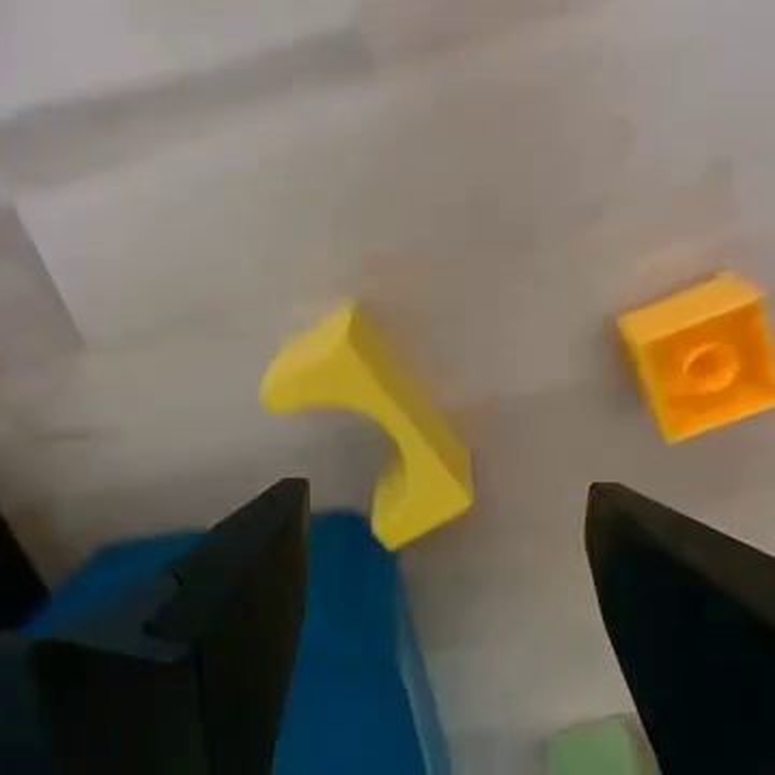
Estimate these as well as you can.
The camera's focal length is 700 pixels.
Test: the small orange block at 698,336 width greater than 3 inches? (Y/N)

N

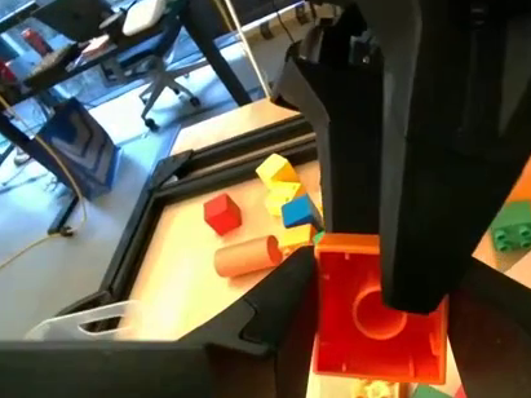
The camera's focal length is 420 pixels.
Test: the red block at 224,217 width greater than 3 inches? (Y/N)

N

